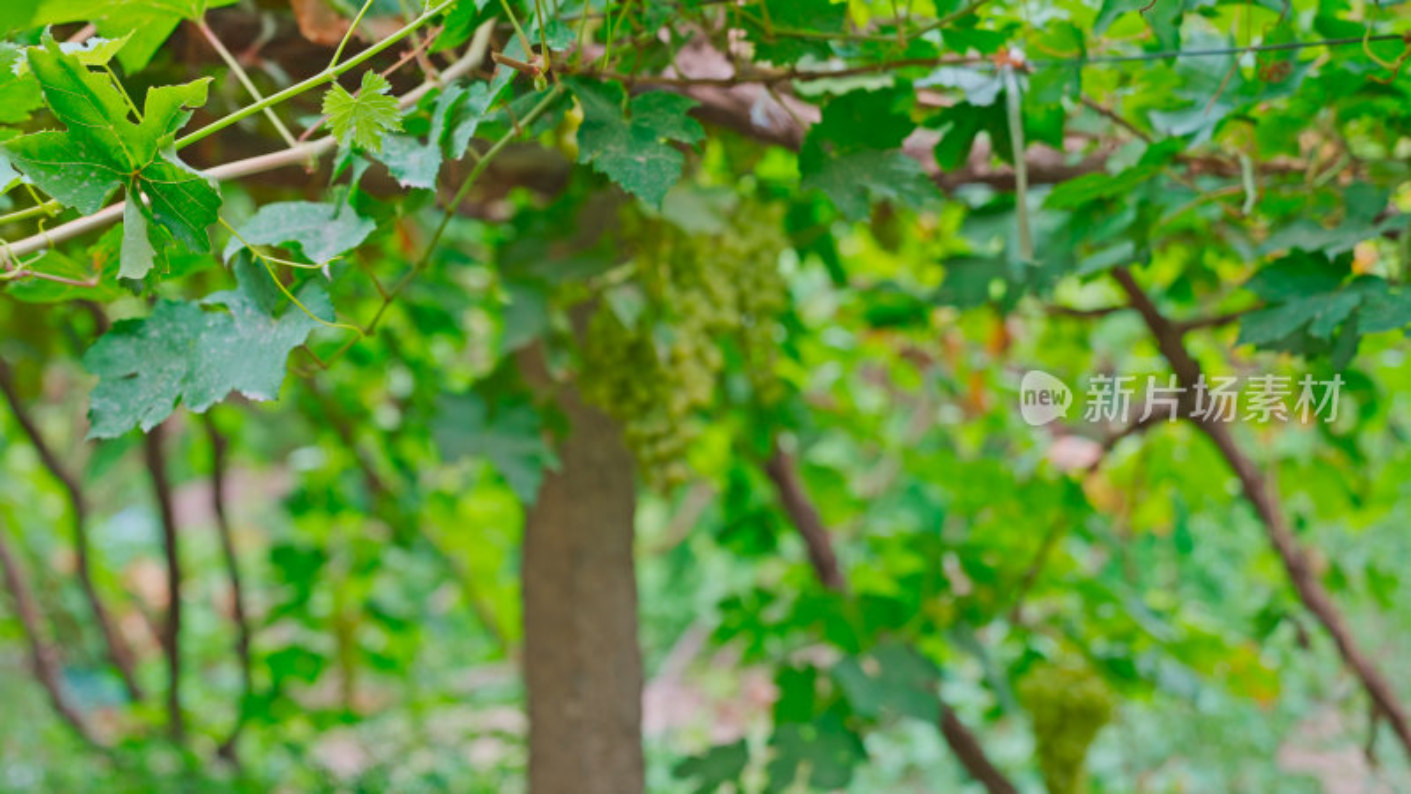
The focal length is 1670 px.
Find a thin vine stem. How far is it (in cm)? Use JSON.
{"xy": [244, 78], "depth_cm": 76.9}
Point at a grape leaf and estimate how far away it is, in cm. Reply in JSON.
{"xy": [196, 353], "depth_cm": 76.9}
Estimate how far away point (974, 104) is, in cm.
89.6
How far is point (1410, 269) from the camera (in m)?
0.908
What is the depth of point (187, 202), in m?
0.720
